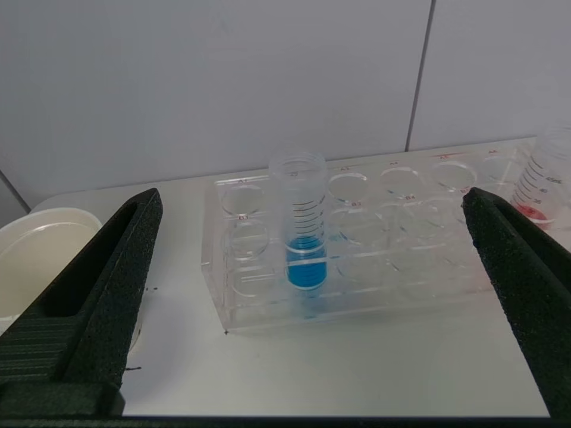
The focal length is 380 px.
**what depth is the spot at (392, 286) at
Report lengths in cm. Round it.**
roughly 30 cm

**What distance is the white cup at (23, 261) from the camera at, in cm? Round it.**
roughly 24 cm

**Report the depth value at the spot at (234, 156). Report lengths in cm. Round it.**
roughly 39 cm

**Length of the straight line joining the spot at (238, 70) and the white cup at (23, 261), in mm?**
roughly 217 mm

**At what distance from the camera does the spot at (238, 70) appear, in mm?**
roughly 326 mm

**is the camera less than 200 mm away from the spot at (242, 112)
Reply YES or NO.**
NO

